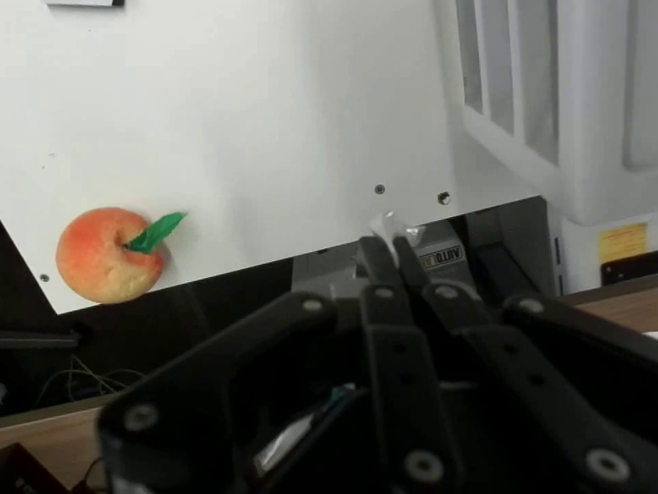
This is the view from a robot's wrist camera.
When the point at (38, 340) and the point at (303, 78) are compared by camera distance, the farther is the point at (38, 340).
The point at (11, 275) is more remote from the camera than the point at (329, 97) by 89.2 cm.
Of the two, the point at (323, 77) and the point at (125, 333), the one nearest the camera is the point at (323, 77).
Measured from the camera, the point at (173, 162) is 38.0 cm away.
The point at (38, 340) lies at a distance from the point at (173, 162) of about 114.8 cm.
